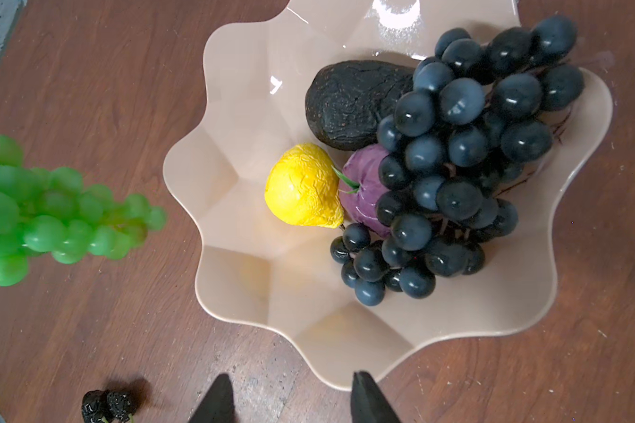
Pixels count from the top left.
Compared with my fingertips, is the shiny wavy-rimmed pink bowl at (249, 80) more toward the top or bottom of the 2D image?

top

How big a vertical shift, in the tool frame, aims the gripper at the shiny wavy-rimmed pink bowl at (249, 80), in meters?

up 0.059

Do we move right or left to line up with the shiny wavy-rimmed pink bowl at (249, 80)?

left

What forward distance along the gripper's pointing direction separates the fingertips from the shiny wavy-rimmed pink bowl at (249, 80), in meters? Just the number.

0.211

